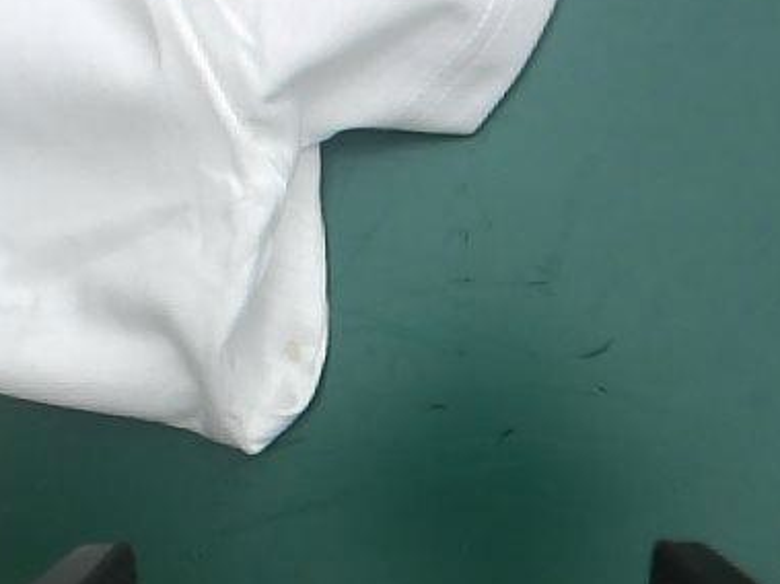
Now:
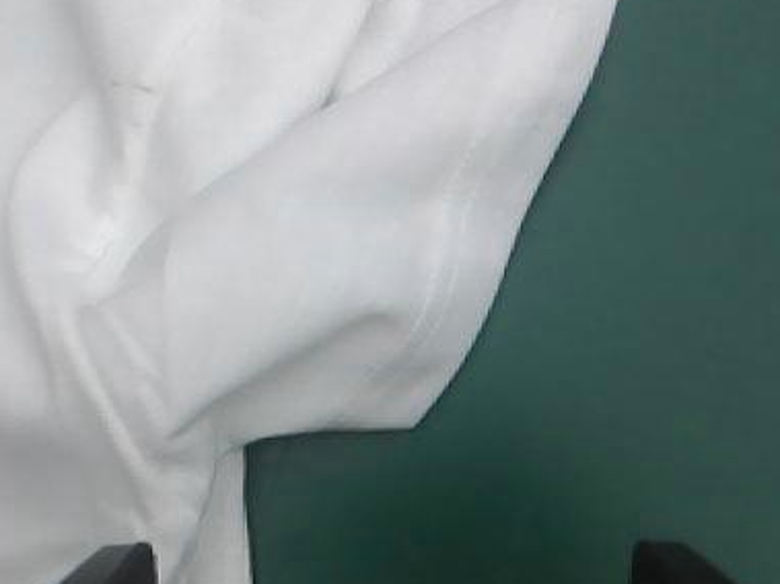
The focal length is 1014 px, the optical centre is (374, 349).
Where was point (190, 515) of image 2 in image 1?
[278, 181]
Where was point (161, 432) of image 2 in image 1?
[257, 97]
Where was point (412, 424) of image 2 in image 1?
[473, 129]
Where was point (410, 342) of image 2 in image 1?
[476, 38]
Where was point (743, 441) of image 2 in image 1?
[771, 146]
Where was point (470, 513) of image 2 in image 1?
[520, 210]
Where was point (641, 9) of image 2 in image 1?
out of view
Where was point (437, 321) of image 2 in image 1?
[500, 21]
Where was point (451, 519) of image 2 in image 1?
[503, 216]
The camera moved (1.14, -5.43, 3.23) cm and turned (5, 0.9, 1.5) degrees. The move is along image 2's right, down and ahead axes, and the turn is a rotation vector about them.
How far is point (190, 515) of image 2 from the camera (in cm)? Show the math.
Same point in image 1: (278, 181)
Lens distortion: small
Without the rotation = (278, 181) rotated by (-5, -0.9, -1.5) degrees = (260, 273)
Disparity in y = 273 - 515 = -242 px
Pixels from centre = 273 - 349 = -76 px
Depth = (focal length * move down - pixels from centre * move ahead) / disparity = (1014 * (-5.43) - (-76) * 3.23) / (-242) = (-5506.02 - (-245.48)) / (-242) = -5260.54 / (-242) = 21.7 cm
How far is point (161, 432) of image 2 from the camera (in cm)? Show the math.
Same point in image 1: (257, 97)
Lens distortion: small
Without the rotation = (257, 97) rotated by (-5, -0.9, -1.5) degrees = (238, 192)
Disparity in y = 192 - 432 = -240 px
Pixels from centre = 192 - 349 = -157 px
Depth = (focal length * move down - pixels from centre * move ahead) / disparity = (1014 * (-5.43) - (-157) * 3.23) / (-240) = (-5506.02 - (-507.11)) / (-240) = -4998.91 / (-240) = 20.8 cm
